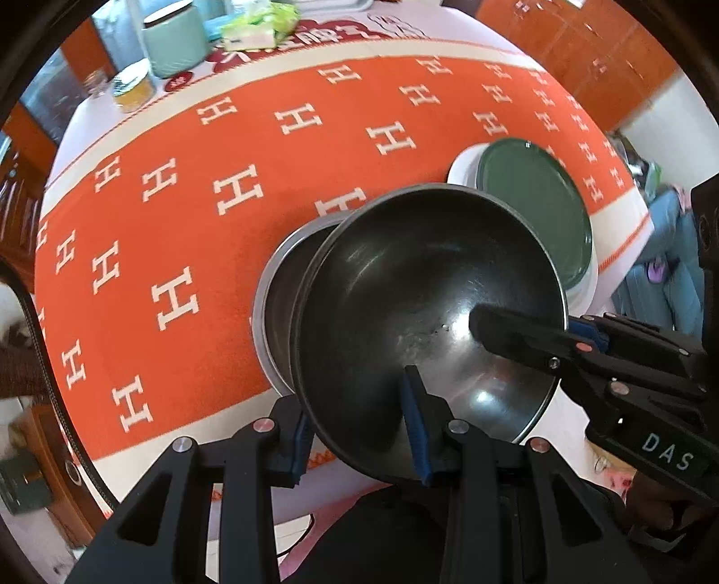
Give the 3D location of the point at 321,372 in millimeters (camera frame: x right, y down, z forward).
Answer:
(-14, 25, 101)

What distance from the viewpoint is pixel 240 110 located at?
0.233 metres

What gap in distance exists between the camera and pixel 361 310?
11.5 centimetres

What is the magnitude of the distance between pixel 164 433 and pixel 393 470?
16.8cm

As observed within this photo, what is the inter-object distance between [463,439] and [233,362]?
15.3 centimetres

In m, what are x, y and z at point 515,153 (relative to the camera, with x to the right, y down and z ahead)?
(0.158, -0.152, 0.212)

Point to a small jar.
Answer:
[133,90]

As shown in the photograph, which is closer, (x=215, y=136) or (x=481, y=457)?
(x=481, y=457)

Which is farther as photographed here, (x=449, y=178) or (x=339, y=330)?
(x=449, y=178)

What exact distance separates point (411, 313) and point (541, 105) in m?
0.531

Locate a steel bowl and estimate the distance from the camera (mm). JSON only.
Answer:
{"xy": [422, 309], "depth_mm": 126}

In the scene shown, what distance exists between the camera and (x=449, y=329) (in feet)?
0.422

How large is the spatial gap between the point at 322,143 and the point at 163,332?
214mm

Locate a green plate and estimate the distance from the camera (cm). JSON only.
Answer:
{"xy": [534, 210], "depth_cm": 20.7}

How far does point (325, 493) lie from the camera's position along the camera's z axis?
0.170 meters

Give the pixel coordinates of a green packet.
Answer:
(260, 27)

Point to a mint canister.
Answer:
(175, 40)

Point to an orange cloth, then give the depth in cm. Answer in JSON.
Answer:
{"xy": [224, 179], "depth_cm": 20.7}

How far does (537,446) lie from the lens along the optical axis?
0.210ft

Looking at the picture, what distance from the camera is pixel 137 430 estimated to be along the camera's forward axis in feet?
0.480

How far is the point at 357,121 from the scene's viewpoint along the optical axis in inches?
9.45

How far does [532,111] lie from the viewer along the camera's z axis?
307 mm

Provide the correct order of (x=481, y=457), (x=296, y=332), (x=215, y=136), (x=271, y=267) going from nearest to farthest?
(x=481, y=457)
(x=296, y=332)
(x=271, y=267)
(x=215, y=136)
